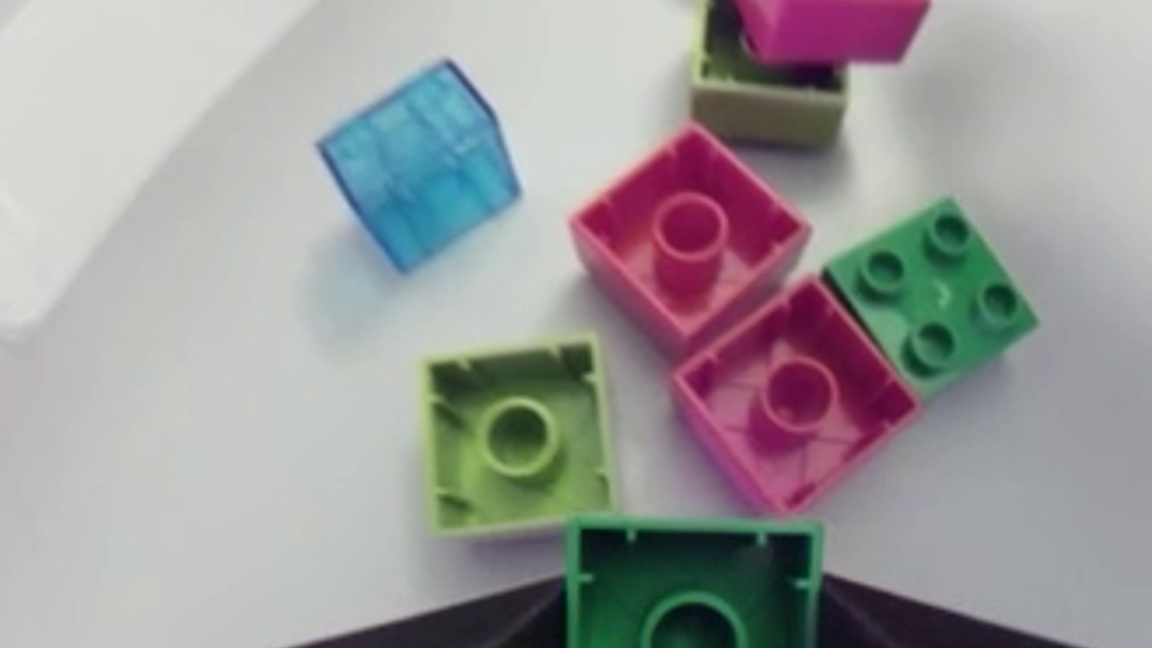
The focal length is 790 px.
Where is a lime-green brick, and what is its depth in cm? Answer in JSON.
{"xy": [516, 401], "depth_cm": 13.2}
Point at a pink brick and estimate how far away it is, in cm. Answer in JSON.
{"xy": [796, 401], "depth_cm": 13.9}
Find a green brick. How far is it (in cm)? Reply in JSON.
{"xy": [688, 586], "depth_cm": 9.7}
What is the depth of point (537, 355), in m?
0.133
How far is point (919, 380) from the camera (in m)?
0.138
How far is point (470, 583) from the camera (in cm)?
14.5
